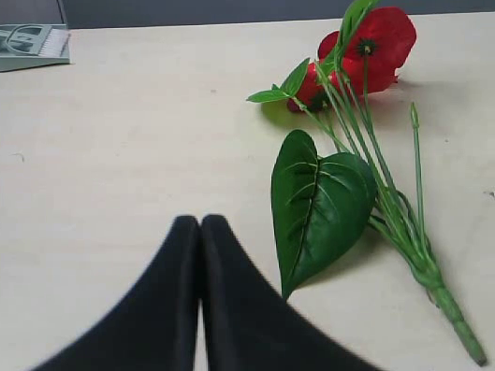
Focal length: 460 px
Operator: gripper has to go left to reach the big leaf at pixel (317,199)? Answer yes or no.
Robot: No.
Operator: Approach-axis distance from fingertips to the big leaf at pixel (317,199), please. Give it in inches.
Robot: 6.9
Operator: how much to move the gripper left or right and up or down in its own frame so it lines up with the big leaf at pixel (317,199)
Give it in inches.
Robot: 3.2 to the right, 3.3 down
